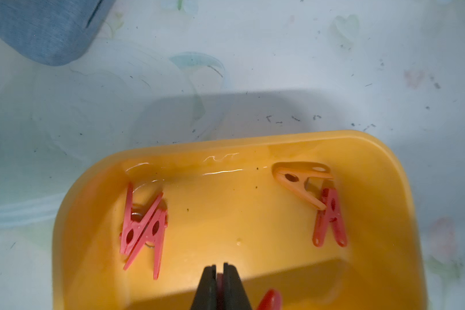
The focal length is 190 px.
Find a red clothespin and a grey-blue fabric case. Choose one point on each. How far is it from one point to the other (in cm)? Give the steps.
Red clothespin: pixel (142, 232), depth ~ 16.6 cm
Grey-blue fabric case: pixel (49, 10), depth ~ 14.8 cm
Difference across the image ~ 17.7 cm
Depth difference = 16.6 - 14.8 = 1.8 cm
Straight-line distance = sqrt(difference across the image**2 + depth difference**2) = sqrt(17.7**2 + 1.8**2) = 17.8 cm
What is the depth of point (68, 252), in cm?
11.3
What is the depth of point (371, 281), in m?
0.174
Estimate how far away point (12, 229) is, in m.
0.163
